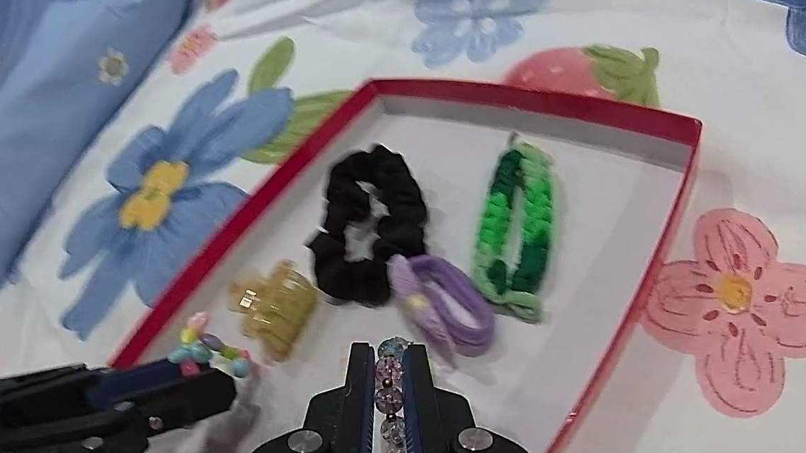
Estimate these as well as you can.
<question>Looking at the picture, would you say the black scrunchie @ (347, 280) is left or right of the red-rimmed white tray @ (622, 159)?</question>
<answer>left</answer>
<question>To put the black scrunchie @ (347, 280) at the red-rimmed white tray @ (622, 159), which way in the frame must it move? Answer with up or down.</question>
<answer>up</answer>
